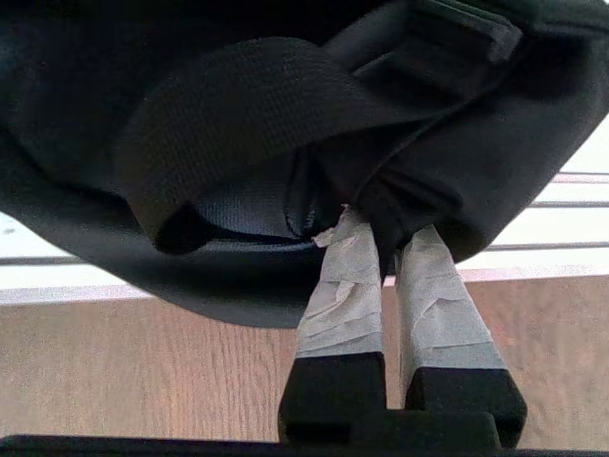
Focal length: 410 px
<question>Estimate the distance between the camera and point 576,312. (in inches)</question>
<answer>18.9 inches</answer>
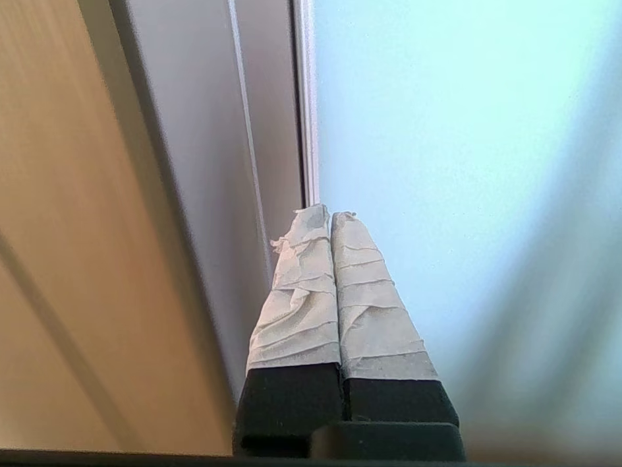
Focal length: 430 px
<question>Estimate the distance between the camera and point 297,194. (in inches)</question>
<answer>19.6 inches</answer>
